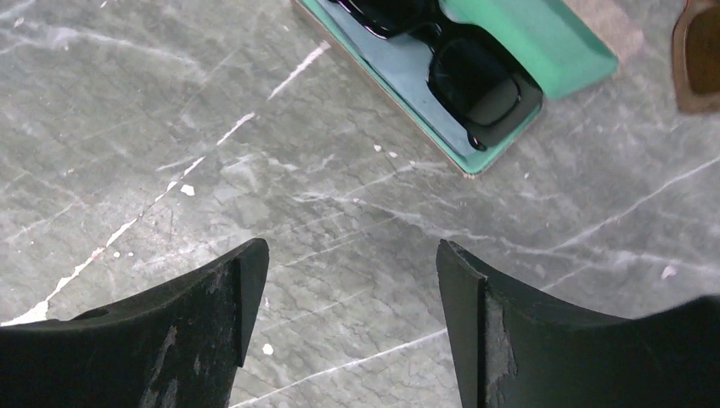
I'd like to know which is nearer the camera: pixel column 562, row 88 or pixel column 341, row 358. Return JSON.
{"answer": "pixel column 562, row 88"}
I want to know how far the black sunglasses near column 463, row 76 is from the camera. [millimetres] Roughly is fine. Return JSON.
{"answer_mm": 208}
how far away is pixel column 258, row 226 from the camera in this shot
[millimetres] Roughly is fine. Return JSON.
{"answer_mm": 232}
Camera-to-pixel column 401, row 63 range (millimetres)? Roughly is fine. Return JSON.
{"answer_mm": 227}
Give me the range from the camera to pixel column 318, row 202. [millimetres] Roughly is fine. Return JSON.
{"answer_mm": 233}
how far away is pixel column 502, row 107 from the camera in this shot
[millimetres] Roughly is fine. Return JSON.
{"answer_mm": 212}
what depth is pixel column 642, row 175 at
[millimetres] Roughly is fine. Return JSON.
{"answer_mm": 240}
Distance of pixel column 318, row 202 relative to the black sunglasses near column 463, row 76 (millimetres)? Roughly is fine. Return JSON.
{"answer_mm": 114}
